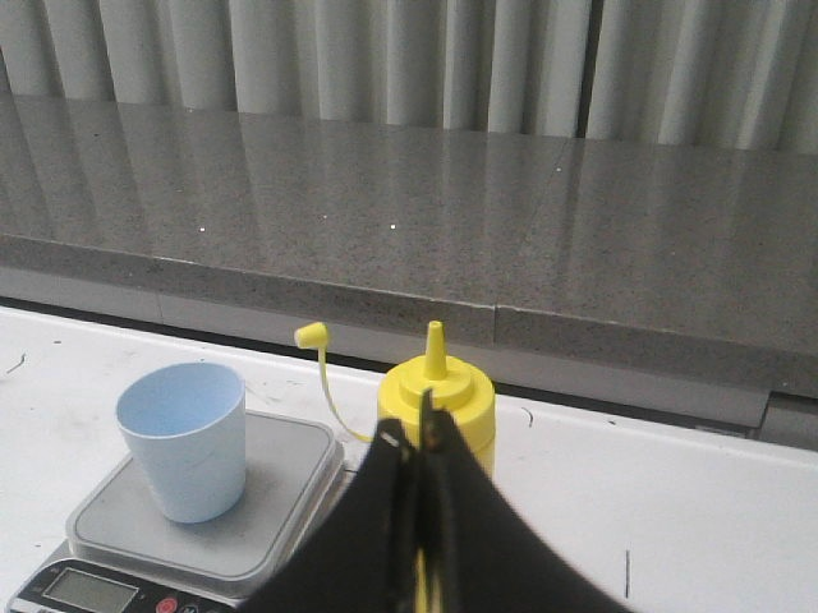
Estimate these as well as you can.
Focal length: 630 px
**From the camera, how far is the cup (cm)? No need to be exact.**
42 cm

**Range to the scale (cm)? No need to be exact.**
39 cm

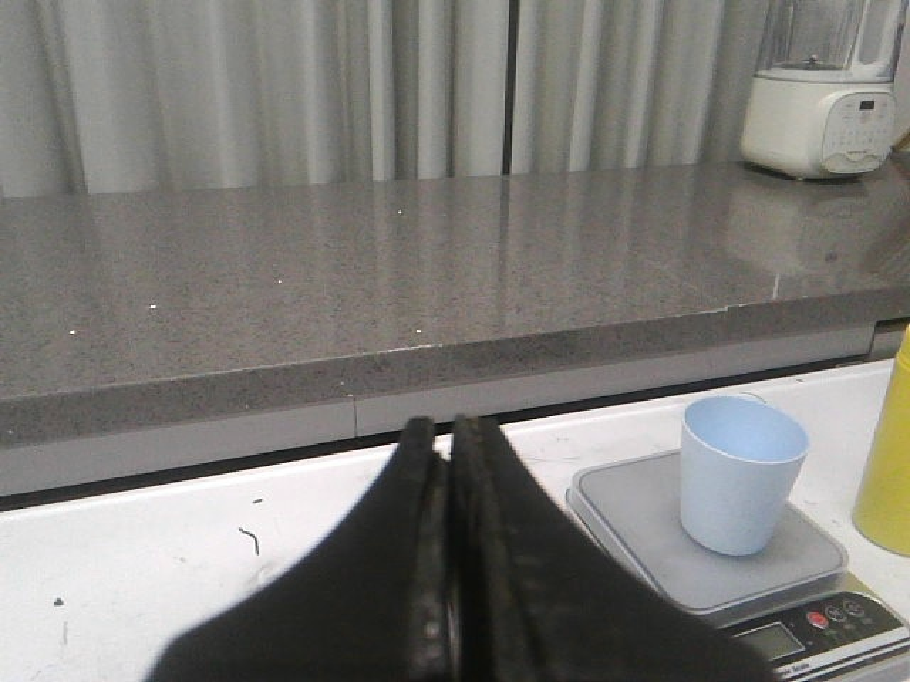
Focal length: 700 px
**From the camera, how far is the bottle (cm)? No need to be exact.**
52 cm

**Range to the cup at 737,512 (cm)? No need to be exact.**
44 cm

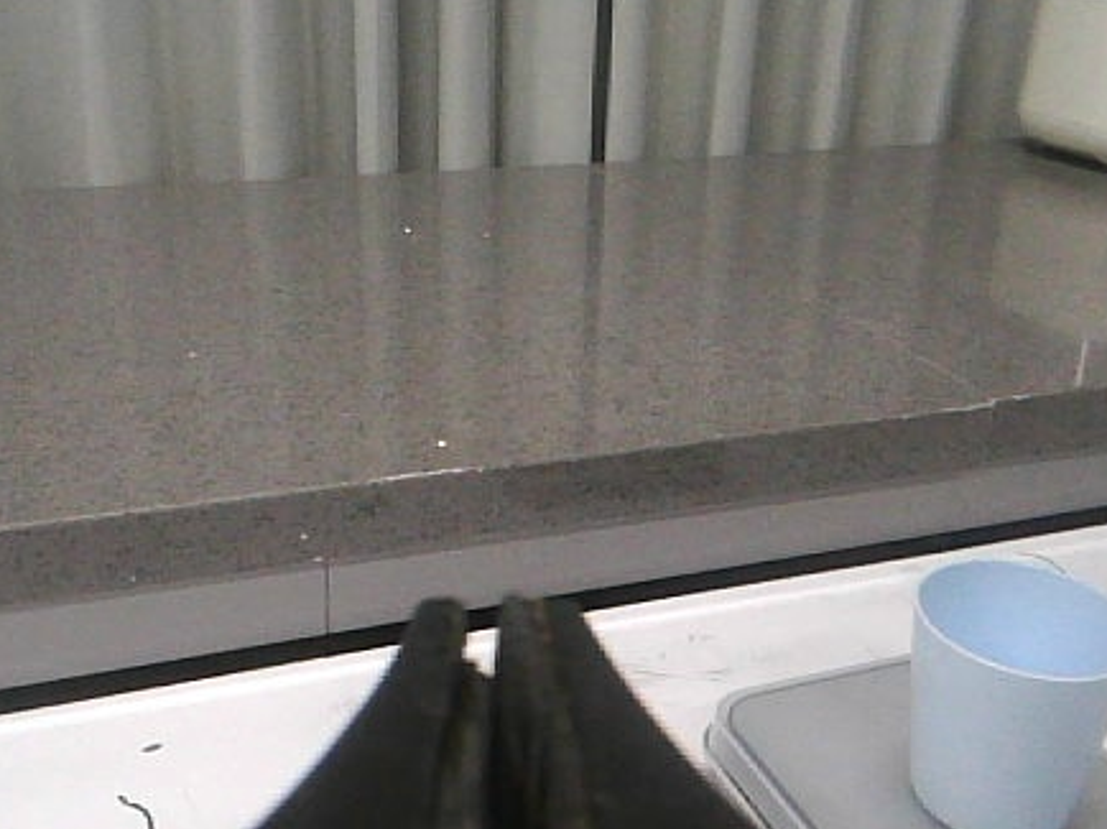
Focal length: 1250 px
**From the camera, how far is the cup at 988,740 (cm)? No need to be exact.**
43 cm

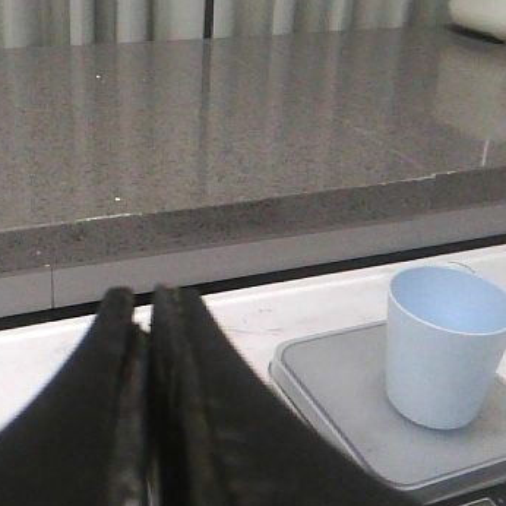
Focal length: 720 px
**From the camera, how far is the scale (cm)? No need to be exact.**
44 cm

